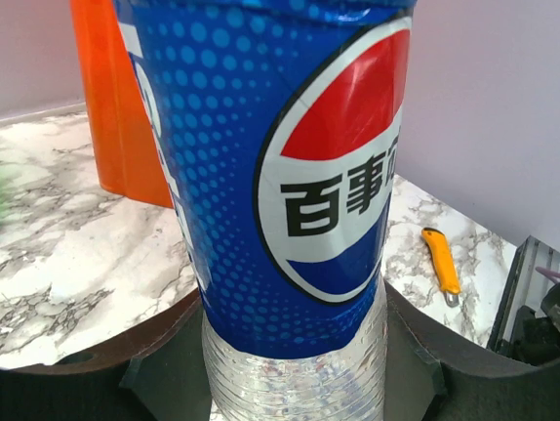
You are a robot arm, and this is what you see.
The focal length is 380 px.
Tell me how much farther the gripper must advance to line up with the orange bottle at <124, 148>.
28.8 cm.

Which way must you shift to be aligned with the orange bottle at <124, 148>: left or right?
Left.

